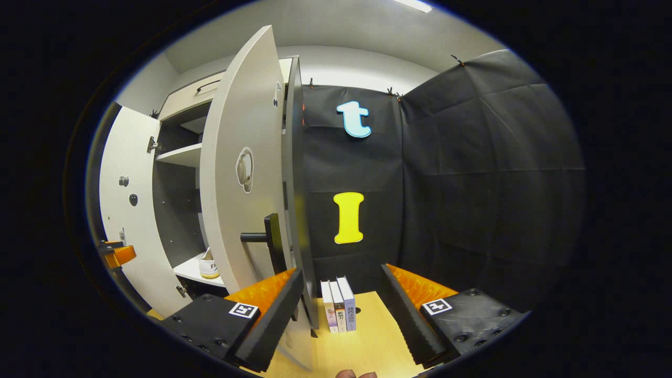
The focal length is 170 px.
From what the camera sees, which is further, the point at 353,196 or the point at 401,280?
the point at 353,196

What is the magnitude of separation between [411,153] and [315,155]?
1.894 feet

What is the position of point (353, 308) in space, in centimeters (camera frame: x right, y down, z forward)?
(5.7, 45.1, 44.7)

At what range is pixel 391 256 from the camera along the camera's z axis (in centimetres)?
101.6

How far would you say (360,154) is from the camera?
952mm

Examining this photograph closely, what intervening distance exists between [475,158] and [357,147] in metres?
0.644

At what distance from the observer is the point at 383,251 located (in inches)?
39.46

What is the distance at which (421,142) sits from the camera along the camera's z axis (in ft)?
2.799

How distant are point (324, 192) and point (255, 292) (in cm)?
82.3

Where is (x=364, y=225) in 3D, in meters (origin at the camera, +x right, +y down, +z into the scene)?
(0.162, 0.218, 0.967)

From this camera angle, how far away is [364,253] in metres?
0.975

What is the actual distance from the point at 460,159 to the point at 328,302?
0.842m

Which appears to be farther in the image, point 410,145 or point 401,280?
point 410,145

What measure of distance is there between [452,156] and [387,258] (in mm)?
811

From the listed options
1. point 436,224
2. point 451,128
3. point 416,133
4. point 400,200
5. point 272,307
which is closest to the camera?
point 272,307

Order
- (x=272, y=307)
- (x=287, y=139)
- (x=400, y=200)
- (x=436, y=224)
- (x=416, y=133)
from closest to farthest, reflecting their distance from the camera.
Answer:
(x=272, y=307) → (x=287, y=139) → (x=436, y=224) → (x=416, y=133) → (x=400, y=200)

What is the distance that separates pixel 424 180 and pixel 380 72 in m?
1.060

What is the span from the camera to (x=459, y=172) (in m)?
0.622

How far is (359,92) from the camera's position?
970mm

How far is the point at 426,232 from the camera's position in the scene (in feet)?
2.705

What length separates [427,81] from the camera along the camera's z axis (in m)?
0.699

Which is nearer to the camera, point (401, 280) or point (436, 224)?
point (401, 280)

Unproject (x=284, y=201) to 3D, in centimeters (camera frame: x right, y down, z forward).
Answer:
(-11.8, 2.3, 36.7)
